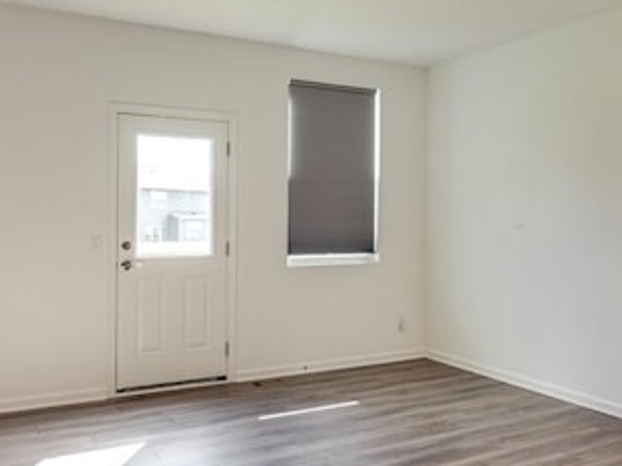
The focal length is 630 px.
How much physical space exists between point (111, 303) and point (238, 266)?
1002mm

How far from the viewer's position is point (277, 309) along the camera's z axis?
5.25 m

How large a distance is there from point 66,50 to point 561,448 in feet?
13.4

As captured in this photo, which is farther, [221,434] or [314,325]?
[314,325]

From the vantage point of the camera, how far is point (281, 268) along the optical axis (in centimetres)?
526

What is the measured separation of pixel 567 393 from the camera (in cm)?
452

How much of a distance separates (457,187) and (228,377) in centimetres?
254

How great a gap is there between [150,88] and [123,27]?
468 millimetres

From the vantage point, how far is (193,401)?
15.0 ft

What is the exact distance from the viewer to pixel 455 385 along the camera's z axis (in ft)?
16.2

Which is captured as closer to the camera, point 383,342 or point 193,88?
point 193,88

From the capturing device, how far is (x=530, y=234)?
15.8 feet

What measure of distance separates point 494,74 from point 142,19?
2799 mm

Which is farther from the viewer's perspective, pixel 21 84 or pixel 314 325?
pixel 314 325

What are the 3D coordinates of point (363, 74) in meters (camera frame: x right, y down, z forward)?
(0.47, -1.41, 5.54)

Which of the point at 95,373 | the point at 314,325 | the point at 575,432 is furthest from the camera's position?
the point at 314,325

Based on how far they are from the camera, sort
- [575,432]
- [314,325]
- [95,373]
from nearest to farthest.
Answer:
1. [575,432]
2. [95,373]
3. [314,325]

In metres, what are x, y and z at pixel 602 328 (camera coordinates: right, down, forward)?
(1.98, 0.64, 4.25)

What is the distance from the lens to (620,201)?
4119 mm

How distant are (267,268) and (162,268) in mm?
855

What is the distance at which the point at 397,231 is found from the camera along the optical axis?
19.0 feet

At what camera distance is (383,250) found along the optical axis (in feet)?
18.8

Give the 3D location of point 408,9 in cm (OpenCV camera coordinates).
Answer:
(66, -151, 418)
